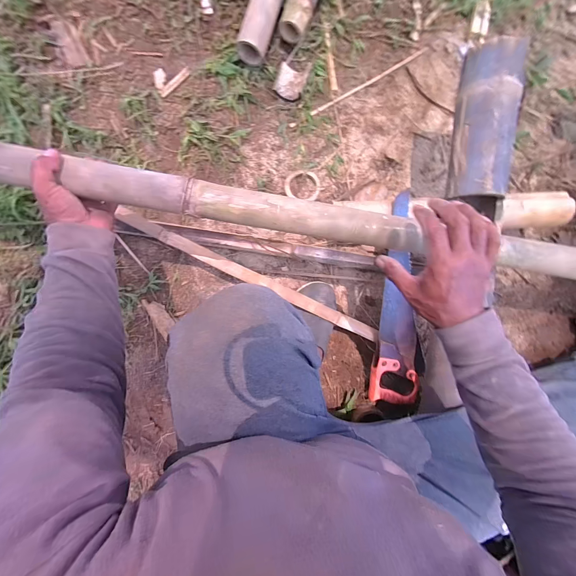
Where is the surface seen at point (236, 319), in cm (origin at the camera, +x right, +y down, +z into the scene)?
(-4.4, 2.7, 24.5)

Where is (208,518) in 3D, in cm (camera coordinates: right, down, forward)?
(-5.0, 14.4, 17.7)

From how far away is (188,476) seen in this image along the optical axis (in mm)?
210

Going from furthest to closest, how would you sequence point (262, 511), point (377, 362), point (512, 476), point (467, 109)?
point (377, 362)
point (467, 109)
point (512, 476)
point (262, 511)

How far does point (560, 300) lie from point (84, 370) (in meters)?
0.96

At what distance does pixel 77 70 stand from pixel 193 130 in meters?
0.31

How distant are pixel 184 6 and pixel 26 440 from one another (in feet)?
2.97

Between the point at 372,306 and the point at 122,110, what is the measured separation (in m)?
0.73

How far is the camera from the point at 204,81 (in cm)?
65.8

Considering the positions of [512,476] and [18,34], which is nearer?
[512,476]

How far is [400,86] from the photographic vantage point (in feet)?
2.29

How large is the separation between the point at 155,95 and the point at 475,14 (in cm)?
80.5

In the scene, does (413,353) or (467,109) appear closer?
(467,109)

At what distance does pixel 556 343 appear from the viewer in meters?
0.70

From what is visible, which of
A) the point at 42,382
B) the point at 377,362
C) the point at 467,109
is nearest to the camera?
the point at 42,382

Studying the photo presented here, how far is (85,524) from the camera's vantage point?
0.506ft

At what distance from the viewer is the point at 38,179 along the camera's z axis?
0.36 m

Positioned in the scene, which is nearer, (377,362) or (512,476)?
(512,476)

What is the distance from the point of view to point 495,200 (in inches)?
20.49

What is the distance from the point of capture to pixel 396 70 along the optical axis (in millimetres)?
701

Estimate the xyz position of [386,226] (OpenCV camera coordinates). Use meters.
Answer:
(0.149, -0.092, 0.427)

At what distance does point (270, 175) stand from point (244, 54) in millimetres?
272

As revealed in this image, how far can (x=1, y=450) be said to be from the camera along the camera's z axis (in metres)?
0.19
